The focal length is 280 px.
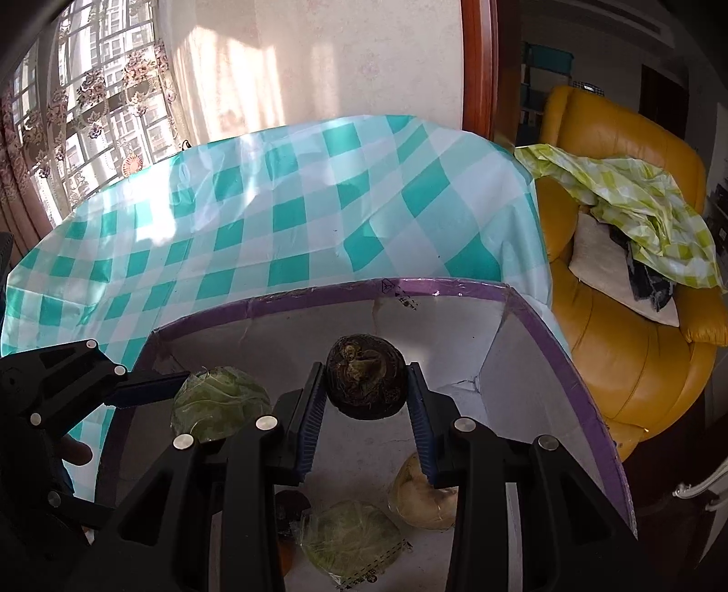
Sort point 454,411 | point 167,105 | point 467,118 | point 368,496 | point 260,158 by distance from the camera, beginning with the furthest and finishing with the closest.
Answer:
point 167,105 → point 467,118 → point 260,158 → point 368,496 → point 454,411

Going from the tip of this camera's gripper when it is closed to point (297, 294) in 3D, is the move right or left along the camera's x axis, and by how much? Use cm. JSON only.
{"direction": "left", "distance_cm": 4.2}

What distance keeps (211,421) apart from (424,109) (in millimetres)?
692

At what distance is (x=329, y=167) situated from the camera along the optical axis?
42.2cm

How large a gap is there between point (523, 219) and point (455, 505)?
0.681ft

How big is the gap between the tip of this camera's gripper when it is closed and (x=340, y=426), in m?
0.110

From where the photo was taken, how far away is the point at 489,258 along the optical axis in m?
0.219

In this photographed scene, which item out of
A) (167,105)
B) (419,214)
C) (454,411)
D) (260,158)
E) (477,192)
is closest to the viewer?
(454,411)

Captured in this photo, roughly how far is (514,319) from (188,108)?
1.314m

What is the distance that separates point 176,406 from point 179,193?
1.640 feet

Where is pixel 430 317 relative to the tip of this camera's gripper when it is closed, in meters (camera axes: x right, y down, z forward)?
(0.041, -0.027, 0.051)

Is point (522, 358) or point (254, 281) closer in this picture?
point (522, 358)

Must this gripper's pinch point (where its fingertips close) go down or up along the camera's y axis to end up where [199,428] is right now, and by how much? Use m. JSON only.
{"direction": "down", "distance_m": 0.021}

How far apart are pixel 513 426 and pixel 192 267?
473mm

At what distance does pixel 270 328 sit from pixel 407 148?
300 millimetres

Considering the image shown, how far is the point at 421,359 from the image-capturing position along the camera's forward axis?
0.691 ft

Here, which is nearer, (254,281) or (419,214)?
(419,214)

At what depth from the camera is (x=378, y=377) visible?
0.349 ft

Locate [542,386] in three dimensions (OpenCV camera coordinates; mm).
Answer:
(102, 49, 134)

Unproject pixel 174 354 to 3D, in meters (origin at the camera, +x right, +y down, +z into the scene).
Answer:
(-0.135, 0.036, 0.163)

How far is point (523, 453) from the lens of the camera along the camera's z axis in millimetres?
65

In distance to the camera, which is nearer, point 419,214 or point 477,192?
point 477,192

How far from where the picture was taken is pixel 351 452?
19.9 centimetres

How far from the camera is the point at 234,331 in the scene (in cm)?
17.1

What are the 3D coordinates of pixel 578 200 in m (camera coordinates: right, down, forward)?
(0.749, -0.361, 0.731)

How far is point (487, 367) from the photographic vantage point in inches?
8.08

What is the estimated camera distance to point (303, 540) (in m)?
0.121
